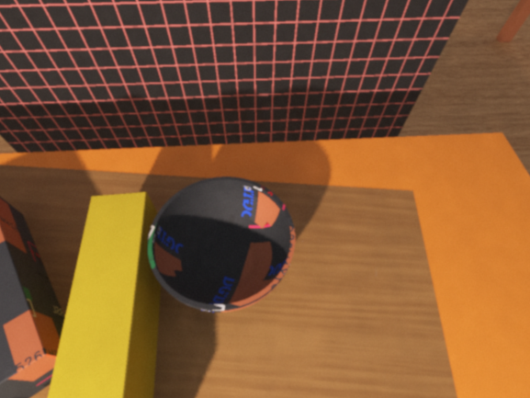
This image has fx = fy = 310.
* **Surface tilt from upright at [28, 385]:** 0°
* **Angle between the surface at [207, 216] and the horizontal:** 51°
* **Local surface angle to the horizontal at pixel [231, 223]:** 42°
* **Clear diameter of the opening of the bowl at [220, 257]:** 13.3 cm
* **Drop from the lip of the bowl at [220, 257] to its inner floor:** 6.3 cm
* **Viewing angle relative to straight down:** 33°
